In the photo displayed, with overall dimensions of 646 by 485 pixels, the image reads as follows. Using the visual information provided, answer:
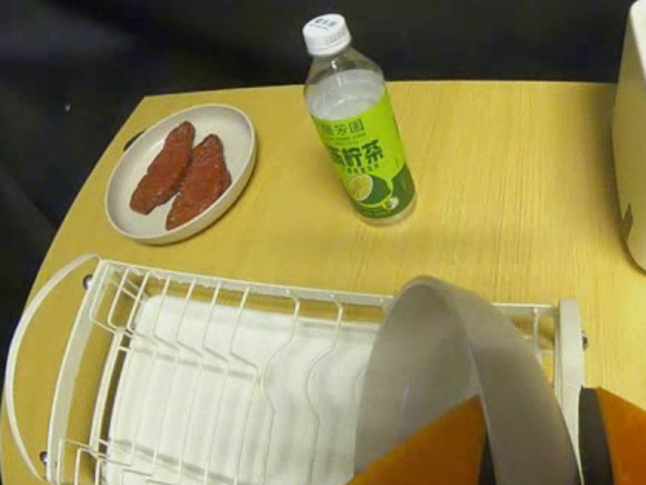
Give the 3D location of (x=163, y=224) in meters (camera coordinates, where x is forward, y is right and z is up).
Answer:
(0.514, -0.172, 0.017)

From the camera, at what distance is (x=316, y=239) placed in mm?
459

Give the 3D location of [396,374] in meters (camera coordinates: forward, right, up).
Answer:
(0.232, 0.030, -0.071)

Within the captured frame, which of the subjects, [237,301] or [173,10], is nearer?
[237,301]

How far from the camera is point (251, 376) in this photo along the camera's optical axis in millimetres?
389

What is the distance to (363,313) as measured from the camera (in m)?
0.390

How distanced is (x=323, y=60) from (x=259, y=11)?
12.75 inches

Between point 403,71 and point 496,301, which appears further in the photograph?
point 403,71

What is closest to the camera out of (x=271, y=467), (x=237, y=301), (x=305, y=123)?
(x=271, y=467)

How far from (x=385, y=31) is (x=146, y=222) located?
0.365 meters

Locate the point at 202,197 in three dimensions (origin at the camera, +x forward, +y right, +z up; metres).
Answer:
(0.501, -0.125, 0.047)

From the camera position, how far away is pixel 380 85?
13.10 inches

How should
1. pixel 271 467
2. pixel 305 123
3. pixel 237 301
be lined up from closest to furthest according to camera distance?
1. pixel 271 467
2. pixel 237 301
3. pixel 305 123

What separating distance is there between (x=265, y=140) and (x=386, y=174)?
223 millimetres

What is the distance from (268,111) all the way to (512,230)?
1.132 feet

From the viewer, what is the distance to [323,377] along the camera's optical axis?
14.50 inches

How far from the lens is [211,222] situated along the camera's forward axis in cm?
49.7

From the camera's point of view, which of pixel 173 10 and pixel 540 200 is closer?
pixel 540 200

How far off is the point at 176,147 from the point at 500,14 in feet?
1.334

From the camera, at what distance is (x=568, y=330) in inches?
9.38

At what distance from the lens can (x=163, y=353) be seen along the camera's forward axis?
0.427 metres

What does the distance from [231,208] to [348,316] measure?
194mm

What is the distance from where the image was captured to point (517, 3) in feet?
1.547
